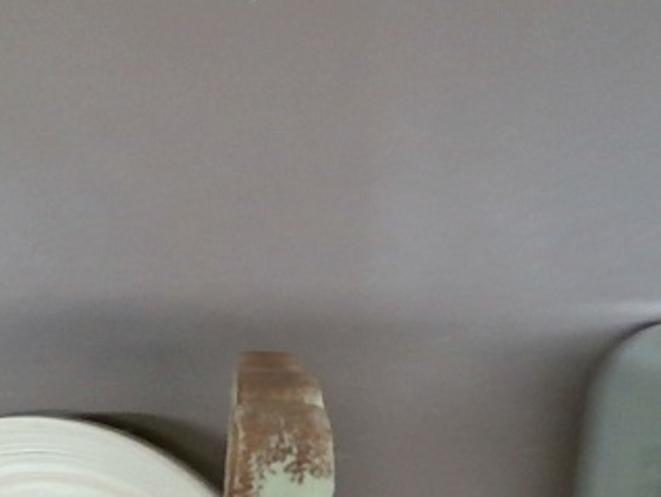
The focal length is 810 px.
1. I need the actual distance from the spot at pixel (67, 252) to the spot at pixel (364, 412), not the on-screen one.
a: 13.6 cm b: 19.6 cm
b
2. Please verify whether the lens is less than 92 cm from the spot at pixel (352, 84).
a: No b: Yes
b
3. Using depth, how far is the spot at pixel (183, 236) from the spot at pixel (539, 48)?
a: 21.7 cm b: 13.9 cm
a
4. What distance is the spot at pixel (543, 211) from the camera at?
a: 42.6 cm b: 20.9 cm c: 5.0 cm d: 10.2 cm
a
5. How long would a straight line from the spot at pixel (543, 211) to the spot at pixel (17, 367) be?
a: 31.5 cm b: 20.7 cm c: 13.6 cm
a
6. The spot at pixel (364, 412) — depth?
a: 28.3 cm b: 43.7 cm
b
